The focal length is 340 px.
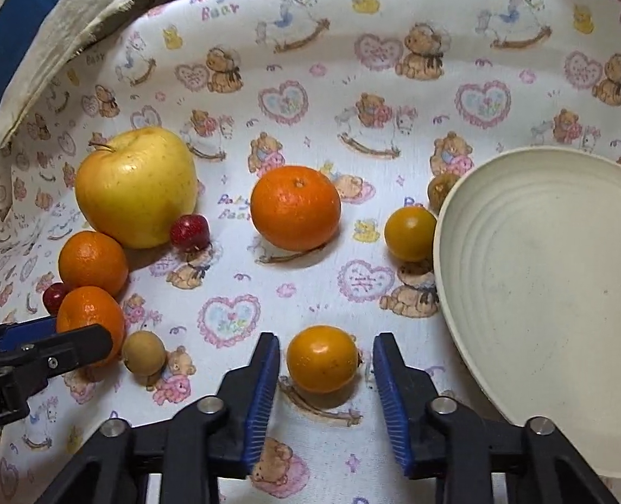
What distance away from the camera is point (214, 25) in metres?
0.175

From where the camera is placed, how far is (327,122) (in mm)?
217

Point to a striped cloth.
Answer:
[1, 15]

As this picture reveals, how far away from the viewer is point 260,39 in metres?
0.179

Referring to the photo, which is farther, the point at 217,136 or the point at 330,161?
the point at 217,136

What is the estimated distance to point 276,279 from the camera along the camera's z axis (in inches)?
7.19

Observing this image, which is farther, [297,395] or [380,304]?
[380,304]

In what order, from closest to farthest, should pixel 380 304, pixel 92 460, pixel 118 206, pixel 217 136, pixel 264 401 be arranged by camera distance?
pixel 92 460
pixel 264 401
pixel 380 304
pixel 118 206
pixel 217 136

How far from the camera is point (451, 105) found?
181 mm

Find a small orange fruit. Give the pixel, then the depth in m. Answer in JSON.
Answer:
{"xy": [323, 359], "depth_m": 0.119}

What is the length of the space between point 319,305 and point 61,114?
337 millimetres

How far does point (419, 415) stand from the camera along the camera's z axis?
0.252 ft

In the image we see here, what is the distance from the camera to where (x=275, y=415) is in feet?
0.435

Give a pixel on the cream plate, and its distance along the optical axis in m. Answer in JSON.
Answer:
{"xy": [582, 301], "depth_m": 0.124}

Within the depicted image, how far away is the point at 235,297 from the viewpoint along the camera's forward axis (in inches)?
7.11

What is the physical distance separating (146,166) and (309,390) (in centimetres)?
15.7

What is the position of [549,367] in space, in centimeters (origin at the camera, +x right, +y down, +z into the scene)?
(10.4, 5.0, 11.1)

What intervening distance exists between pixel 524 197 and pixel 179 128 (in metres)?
0.263

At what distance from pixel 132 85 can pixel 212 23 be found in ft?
0.322

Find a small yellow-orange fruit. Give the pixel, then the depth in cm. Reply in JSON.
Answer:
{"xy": [410, 233], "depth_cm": 15.6}

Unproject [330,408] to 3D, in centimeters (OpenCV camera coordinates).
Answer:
(0.8, 6.6, 13.0)
